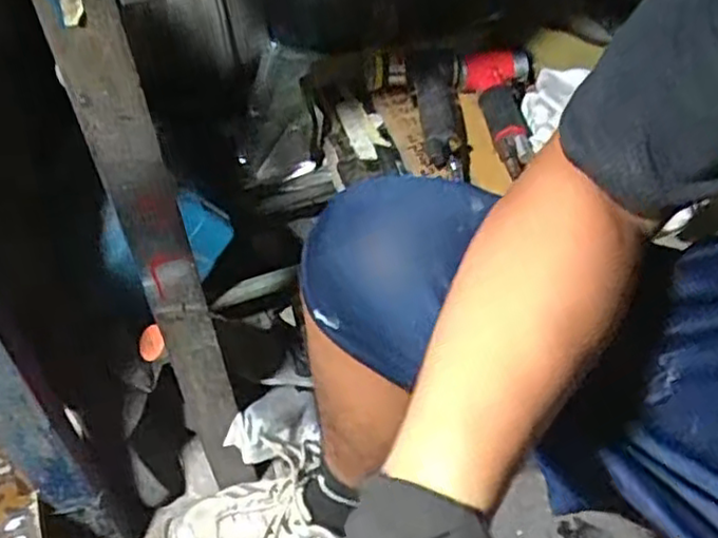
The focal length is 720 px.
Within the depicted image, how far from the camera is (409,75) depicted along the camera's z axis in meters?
0.80

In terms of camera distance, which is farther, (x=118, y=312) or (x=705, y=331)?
(x=118, y=312)

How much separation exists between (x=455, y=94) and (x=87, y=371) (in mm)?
493

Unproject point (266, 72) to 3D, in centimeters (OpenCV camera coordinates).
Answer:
(-15.2, -32.4, 119.2)

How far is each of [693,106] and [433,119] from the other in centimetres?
45.0

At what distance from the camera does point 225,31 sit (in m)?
1.03

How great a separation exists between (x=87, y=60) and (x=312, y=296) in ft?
0.69

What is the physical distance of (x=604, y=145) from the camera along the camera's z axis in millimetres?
347

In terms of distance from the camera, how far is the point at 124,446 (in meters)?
0.80

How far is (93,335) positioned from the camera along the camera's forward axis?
31.38 inches

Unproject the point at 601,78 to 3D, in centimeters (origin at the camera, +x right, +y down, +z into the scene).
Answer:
(12.1, -9.5, 36.1)

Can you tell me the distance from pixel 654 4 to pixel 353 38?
1011 mm

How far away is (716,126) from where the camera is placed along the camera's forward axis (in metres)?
0.31

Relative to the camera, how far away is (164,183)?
56.0 centimetres

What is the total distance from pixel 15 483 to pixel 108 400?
0.384 ft

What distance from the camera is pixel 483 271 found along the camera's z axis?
35.0 centimetres

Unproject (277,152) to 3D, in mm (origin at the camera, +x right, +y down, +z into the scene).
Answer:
(-148, -212, 1314)

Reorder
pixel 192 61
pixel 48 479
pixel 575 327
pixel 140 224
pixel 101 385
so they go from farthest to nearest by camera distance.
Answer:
pixel 192 61 > pixel 101 385 > pixel 48 479 > pixel 140 224 > pixel 575 327

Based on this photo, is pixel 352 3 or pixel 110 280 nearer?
pixel 110 280

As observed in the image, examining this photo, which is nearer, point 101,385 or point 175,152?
point 101,385

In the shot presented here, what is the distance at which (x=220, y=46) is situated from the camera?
1.06 metres

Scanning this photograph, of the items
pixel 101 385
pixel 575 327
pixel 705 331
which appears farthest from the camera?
pixel 101 385

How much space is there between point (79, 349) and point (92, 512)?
0.559 ft
